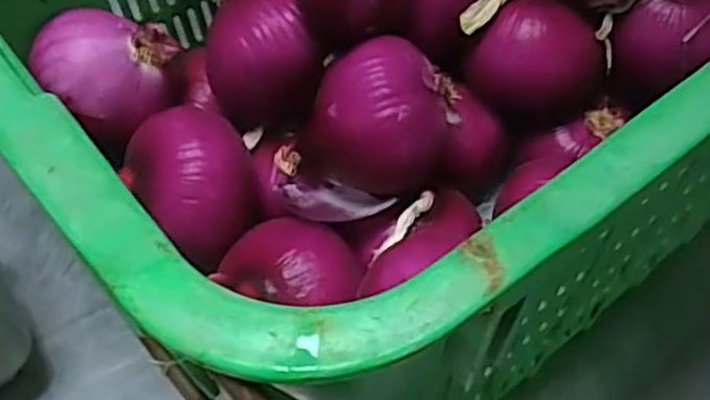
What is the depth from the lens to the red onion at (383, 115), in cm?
46.8
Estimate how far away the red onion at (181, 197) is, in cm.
48.2
